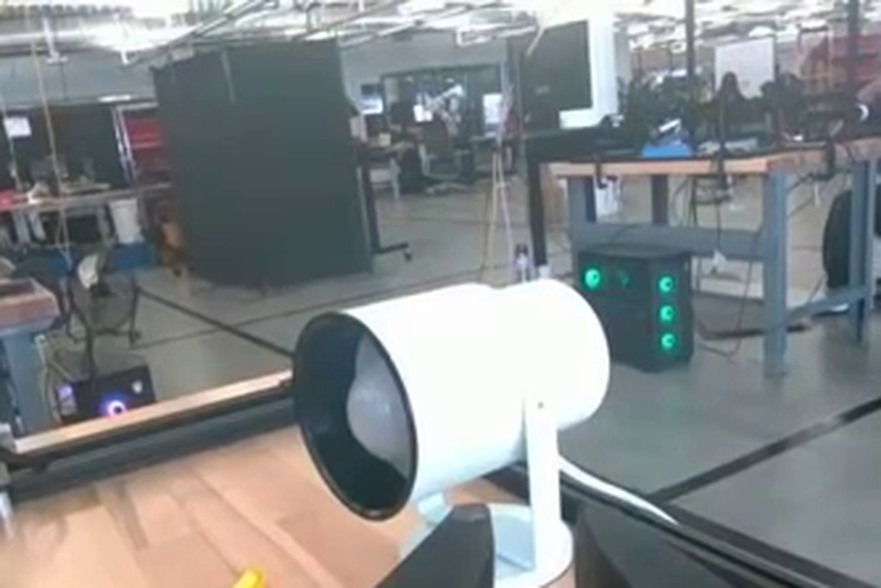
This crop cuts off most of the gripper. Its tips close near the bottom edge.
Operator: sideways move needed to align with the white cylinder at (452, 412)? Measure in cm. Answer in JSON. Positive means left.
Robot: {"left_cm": 1.2}
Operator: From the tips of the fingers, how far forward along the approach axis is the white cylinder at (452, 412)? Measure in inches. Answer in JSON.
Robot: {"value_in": 11.4}
